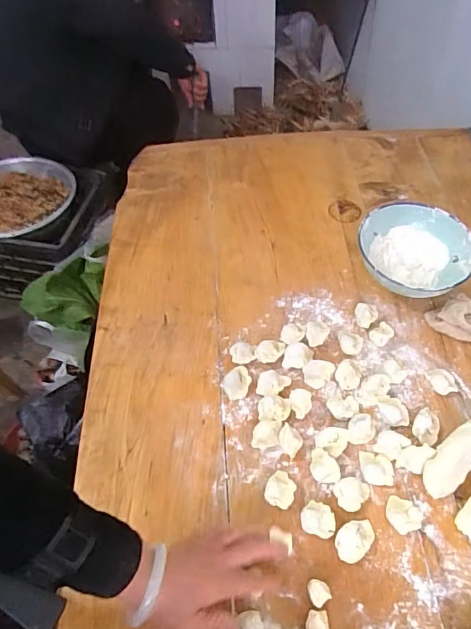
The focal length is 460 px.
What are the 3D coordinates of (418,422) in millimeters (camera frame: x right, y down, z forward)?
(236, 138, 560)

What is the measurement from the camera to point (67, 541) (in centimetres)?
40.6

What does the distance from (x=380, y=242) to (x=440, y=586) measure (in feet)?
1.600

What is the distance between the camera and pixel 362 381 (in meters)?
0.605

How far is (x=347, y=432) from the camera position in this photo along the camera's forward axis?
561 mm

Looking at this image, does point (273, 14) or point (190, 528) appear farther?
point (273, 14)

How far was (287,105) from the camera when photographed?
6.702 feet

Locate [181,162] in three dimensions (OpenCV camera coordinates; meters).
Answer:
(-0.095, -0.285, 0.921)

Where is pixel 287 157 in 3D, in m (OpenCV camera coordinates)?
(0.104, -0.296, 0.893)

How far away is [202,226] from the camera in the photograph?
0.841 metres

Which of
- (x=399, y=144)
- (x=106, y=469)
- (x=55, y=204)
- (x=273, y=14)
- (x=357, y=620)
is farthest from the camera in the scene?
(x=273, y=14)

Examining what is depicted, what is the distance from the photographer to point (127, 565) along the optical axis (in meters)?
0.418

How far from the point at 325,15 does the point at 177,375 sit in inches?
75.75

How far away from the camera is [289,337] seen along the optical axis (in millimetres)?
654

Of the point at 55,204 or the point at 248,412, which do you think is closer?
the point at 248,412

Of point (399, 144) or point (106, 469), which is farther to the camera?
point (399, 144)

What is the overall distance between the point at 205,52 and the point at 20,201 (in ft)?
3.117

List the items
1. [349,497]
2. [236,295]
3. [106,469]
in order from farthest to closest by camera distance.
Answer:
[236,295] → [106,469] → [349,497]

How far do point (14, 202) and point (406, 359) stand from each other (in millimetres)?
1268

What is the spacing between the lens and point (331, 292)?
2.354ft

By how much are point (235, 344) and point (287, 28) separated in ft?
6.642

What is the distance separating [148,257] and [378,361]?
414 mm

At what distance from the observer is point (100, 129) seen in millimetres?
1746
